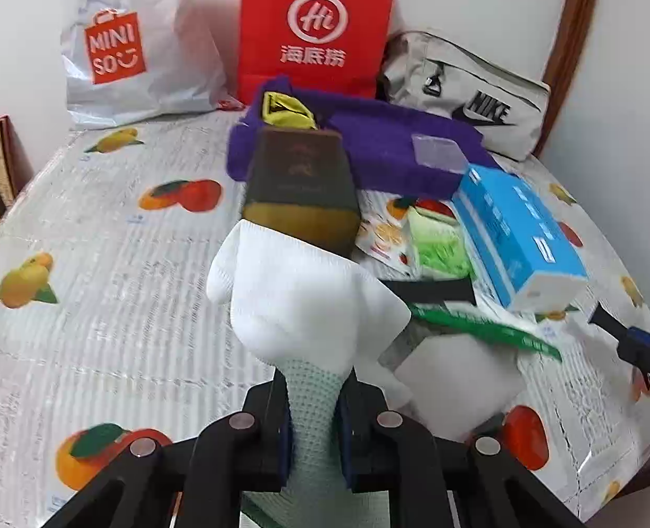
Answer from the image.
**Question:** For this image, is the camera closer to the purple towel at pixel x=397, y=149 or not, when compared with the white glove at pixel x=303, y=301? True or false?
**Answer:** false

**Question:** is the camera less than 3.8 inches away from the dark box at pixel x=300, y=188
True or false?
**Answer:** false

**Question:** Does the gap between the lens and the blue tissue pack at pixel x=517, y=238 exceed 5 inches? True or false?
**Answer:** true

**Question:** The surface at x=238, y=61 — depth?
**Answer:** 17.3 inches

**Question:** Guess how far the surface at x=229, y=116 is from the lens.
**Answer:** 16.6 inches

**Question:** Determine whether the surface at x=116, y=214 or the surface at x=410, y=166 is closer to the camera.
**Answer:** the surface at x=116, y=214

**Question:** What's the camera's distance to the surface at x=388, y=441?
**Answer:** 2.7 inches

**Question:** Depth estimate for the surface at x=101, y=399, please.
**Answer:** 5.8 inches

